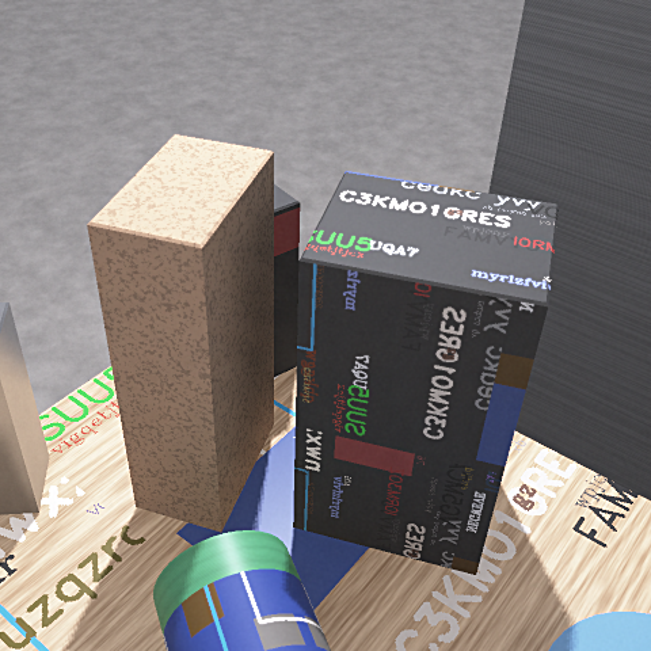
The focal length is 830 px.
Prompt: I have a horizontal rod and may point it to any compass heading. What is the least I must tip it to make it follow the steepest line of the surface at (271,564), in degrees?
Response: 34

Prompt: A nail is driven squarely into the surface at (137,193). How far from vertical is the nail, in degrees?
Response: 0

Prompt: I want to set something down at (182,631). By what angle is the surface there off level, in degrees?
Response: 53

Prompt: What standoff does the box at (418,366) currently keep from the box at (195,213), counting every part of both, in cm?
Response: 2.3

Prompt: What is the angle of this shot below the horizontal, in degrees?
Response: 40

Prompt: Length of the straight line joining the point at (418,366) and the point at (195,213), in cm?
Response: 8.0

